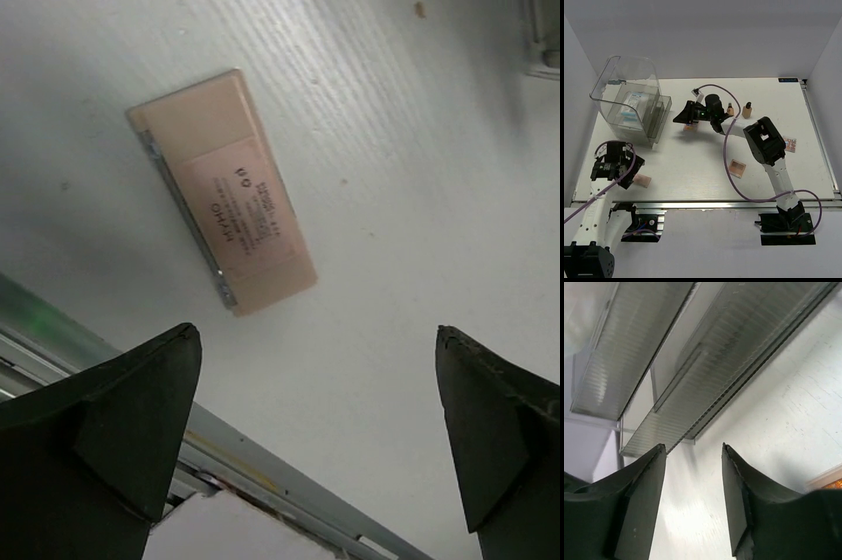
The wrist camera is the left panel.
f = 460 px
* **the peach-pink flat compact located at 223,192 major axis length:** 0.105 m
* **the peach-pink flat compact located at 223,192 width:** 0.045 m
